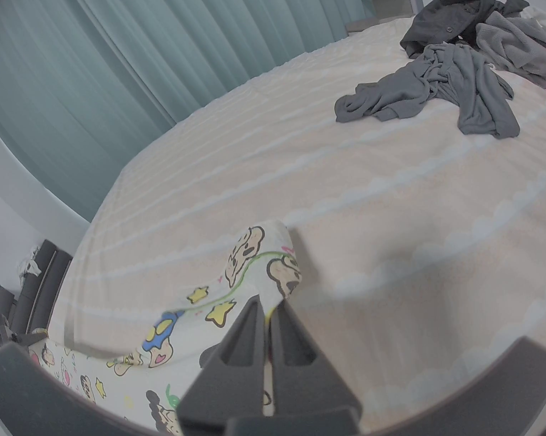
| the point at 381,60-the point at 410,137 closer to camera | The point at 410,137 |
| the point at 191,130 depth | 23.1 inches |
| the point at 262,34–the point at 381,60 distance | 34.7 inches |
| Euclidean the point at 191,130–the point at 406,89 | 25.5 inches |
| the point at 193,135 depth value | 21.1 inches |
